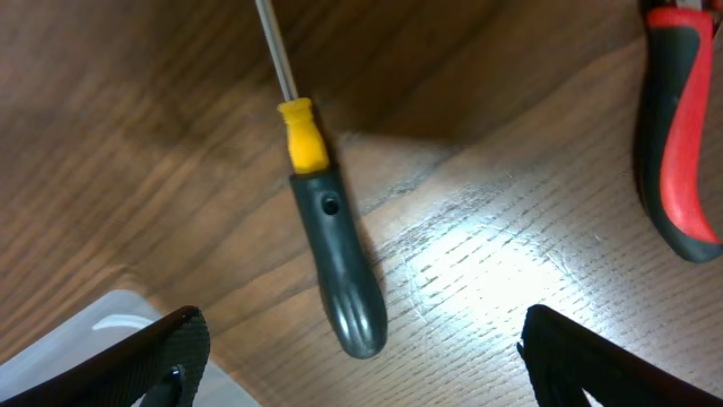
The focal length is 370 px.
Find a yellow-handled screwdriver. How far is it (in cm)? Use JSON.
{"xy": [353, 299], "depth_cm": 13.1}
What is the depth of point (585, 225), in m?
0.131
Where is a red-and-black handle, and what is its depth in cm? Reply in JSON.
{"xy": [679, 26], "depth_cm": 9.9}
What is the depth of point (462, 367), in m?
0.161
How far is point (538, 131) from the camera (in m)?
0.122
